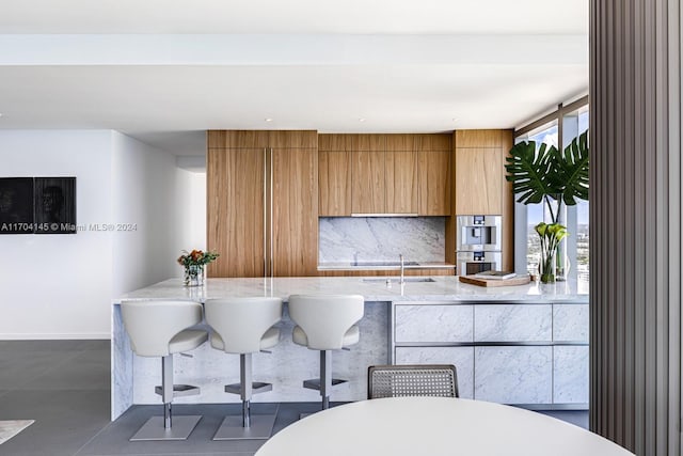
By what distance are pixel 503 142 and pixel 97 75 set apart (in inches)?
175

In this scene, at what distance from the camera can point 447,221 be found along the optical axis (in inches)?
248

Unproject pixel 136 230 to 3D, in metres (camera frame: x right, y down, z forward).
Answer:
(-2.82, 0.03, 6.41)

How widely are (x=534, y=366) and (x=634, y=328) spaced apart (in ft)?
6.48

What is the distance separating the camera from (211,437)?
3.03 meters

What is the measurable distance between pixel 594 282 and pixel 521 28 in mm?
2246

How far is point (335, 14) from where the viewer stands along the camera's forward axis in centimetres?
306

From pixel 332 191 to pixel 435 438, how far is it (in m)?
4.93

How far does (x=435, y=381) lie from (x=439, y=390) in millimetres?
35

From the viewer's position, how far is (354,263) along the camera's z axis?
6.47 meters

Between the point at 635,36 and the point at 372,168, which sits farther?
the point at 372,168

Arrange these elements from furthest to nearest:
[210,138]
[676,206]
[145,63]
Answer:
1. [210,138]
2. [145,63]
3. [676,206]

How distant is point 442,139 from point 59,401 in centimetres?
496

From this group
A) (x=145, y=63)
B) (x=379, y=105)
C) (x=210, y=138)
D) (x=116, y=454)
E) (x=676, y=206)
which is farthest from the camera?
(x=210, y=138)

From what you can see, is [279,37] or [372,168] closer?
[279,37]

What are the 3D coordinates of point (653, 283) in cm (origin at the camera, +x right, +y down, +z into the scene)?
(94, 17, 141)

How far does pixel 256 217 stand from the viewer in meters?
5.73

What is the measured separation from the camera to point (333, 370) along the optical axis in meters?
3.56

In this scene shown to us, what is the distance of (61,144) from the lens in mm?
5738

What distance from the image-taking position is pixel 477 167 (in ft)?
19.0

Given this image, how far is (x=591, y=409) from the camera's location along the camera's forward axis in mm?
1762

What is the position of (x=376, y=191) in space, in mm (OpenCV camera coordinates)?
(454, -475, 6121)

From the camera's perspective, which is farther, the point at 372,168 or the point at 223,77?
the point at 372,168
